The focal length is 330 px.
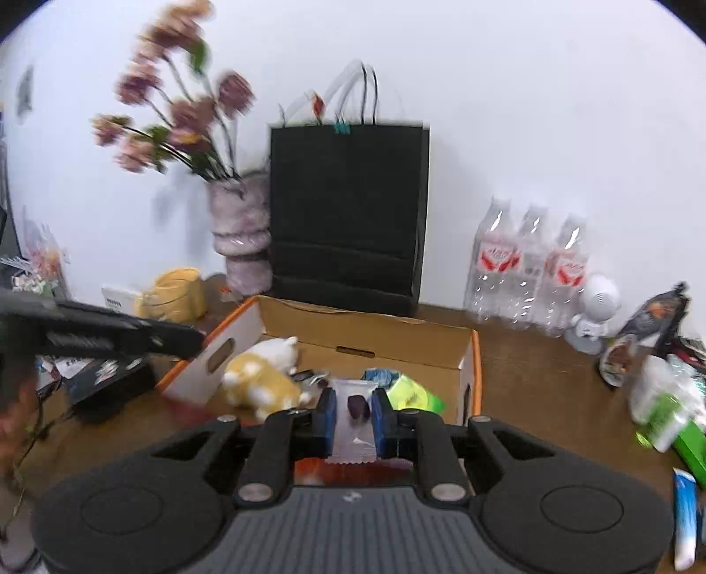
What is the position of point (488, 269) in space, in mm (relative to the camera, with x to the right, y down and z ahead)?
(219, -80, 500)

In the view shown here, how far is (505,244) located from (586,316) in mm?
204

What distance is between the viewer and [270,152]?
0.471 meters

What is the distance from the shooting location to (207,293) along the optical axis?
2.158ft

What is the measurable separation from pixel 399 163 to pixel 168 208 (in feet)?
2.145

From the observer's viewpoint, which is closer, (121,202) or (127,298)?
(121,202)

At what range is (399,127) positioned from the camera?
1.270 feet

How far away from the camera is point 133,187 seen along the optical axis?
0.753 metres

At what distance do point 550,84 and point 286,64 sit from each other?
46.4cm

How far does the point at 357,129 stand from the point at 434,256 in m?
0.271

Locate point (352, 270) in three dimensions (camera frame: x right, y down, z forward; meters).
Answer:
(-0.003, -0.077, 0.521)

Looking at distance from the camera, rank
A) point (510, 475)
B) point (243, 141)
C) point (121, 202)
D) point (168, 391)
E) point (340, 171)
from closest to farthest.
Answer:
point (510, 475), point (168, 391), point (340, 171), point (243, 141), point (121, 202)

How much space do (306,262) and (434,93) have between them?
0.360m

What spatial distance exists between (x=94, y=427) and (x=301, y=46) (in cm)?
70.5

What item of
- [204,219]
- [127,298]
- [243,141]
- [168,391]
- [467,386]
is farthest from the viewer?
[127,298]

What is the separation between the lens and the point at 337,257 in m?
0.518

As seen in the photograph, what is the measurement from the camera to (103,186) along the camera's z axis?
798 mm

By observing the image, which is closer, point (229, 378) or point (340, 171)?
point (229, 378)

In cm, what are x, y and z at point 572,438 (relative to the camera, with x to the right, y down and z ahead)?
(27.4, 15.1, 32.5)

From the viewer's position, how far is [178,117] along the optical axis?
37.1 centimetres

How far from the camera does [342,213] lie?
48.0 cm

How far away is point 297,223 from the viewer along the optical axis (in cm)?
51.4

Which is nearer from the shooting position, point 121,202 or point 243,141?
point 243,141
